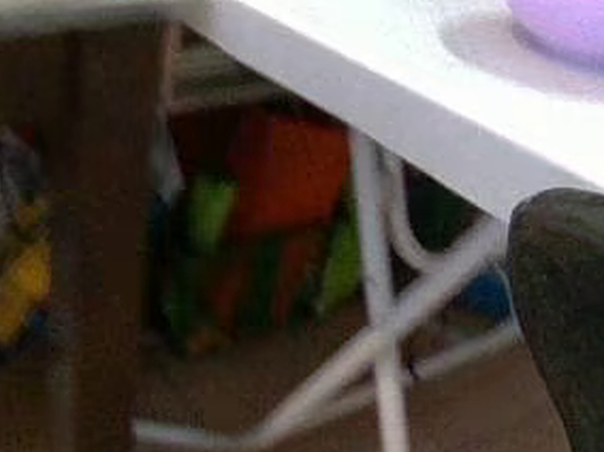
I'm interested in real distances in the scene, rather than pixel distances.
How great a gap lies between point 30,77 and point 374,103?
209mm

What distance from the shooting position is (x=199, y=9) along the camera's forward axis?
22.12 inches

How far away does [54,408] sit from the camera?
0.771 metres

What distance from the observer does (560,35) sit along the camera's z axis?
1.664 feet

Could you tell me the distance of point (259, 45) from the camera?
1.840ft

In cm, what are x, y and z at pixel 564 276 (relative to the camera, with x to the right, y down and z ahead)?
(2.7, 0.5, 9.5)

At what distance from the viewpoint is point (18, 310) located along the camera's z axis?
3.354 ft

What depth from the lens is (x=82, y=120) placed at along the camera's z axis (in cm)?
56.7

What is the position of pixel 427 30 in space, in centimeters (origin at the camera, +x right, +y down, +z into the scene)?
(7.6, -12.0, 54.0)

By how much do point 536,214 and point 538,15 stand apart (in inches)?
17.17

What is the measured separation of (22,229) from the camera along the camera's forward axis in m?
0.988

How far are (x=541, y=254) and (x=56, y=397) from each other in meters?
0.716

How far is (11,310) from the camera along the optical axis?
1020 millimetres

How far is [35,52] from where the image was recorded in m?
0.506

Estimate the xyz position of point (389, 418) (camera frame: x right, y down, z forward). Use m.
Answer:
(0.080, 0.183, 0.870)
